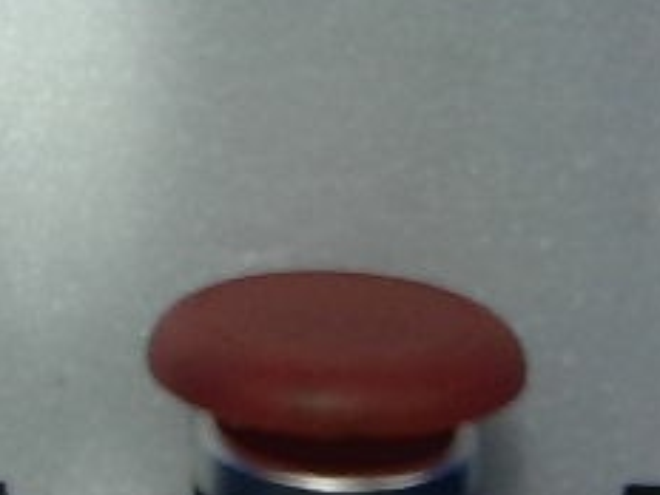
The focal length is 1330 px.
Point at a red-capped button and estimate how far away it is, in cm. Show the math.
Location: (325, 371)
Opposite edges: (148, 362), (520, 381)
Span in pixels = sqrt((520 - 148)^2 + (381 - 362)^2) = 372 px
Real span ≈ 4.5 cm
Distance = focal length * real span / span in pixels = 1330 * 4.5 / 372 = 16.1 cm
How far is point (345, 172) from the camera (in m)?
0.185
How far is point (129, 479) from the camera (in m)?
0.189
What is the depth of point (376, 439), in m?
0.153
